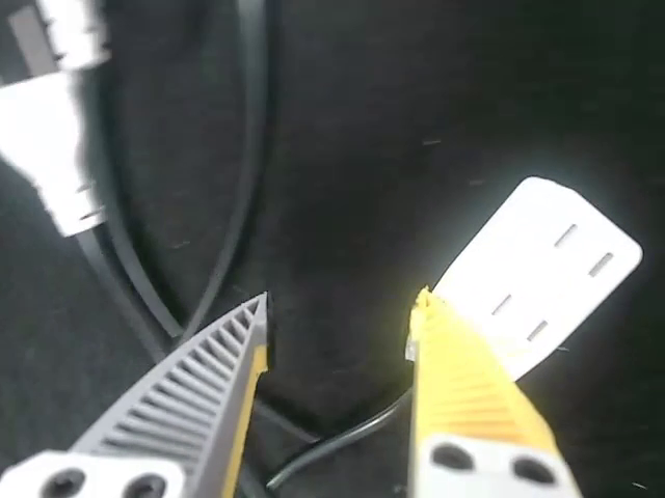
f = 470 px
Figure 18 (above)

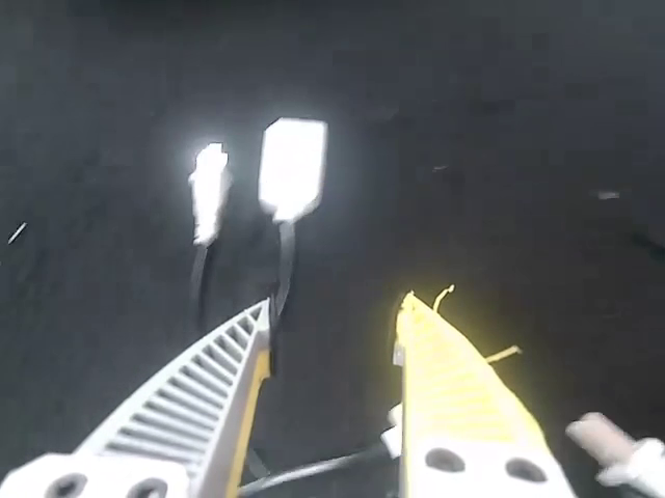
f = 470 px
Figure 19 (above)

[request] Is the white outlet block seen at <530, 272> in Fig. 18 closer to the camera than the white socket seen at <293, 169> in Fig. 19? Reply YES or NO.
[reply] YES
